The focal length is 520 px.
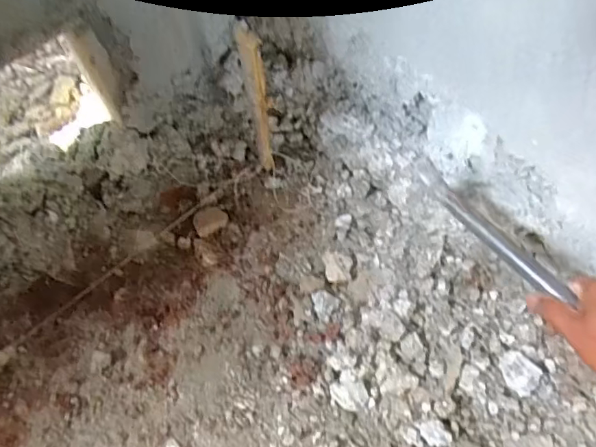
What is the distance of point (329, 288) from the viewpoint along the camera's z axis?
0.649m

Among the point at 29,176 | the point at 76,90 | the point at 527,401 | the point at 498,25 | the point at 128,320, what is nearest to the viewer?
the point at 498,25

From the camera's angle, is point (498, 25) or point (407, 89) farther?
point (407, 89)

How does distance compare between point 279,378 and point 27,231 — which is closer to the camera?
point 279,378

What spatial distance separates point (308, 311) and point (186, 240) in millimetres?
204

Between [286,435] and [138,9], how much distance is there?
1.740 ft

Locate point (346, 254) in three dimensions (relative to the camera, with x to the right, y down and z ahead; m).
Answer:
(0.063, 0.039, 0.668)

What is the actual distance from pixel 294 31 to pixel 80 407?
54.3 centimetres

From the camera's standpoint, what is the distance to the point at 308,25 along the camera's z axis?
67.2 cm

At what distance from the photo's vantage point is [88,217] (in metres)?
0.729

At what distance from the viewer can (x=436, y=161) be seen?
65.3cm

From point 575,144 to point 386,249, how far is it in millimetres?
260

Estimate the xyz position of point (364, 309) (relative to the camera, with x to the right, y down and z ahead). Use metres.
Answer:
(0.082, 0.106, 0.642)

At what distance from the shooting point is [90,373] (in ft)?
2.030

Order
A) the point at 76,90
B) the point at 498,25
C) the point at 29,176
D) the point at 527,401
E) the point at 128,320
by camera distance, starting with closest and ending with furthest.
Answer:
the point at 498,25 < the point at 527,401 < the point at 128,320 < the point at 29,176 < the point at 76,90

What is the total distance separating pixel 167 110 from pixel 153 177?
0.326ft

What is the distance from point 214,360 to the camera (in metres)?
0.622

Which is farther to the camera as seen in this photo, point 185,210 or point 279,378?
point 185,210

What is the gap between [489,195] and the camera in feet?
2.058

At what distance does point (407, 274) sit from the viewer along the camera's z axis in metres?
0.659

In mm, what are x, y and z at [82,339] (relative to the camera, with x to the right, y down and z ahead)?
(-267, 143, 644)

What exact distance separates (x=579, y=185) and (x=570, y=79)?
0.117 m

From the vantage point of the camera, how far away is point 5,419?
0.594 metres
